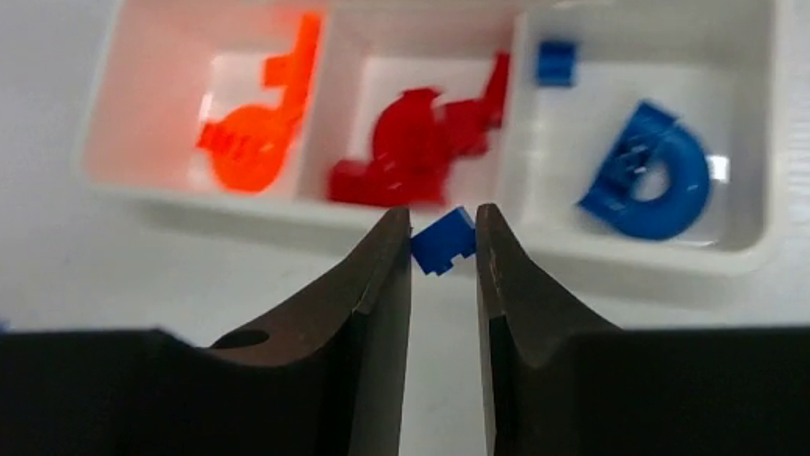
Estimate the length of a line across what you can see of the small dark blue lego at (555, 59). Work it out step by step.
True span ≈ 2.0 cm
Edge pixels: (554, 87), (557, 40)
Apparent span = √((557 - 554)² + (87 - 40)²) = 47 px
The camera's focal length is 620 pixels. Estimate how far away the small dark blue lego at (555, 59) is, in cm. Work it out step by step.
Depth = focal length × true span / apparent span = 620 × 2.0 / 47 = 26.4 cm
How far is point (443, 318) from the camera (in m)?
0.26
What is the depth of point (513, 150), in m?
0.24
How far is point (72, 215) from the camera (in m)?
0.34
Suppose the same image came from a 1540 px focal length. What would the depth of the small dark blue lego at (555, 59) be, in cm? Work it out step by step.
Depth = focal length × true span / apparent span = 1540 × 2.0 / 47 = 65.5 cm
